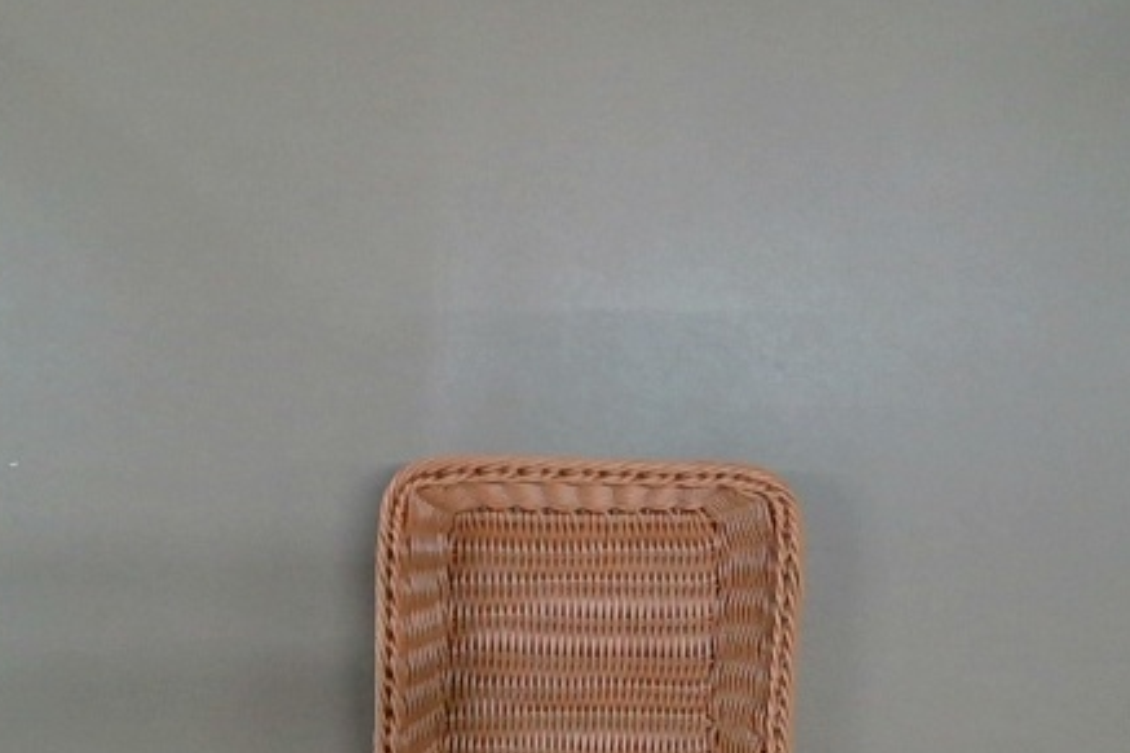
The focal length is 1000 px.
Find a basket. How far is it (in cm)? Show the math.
Position in the image: (585, 619)
Edge pixels: (379, 742), (788, 750)
Apparent size = √((788 - 379)² + (750 - 742)²) = 409 px
Physical size ≈ 23.9 cm
Distance = focal length · physical size / apparent size = 1000 · 23.9 / 409 = 58.4 cm
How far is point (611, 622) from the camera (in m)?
0.64
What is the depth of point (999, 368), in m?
0.64
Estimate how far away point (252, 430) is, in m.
0.62
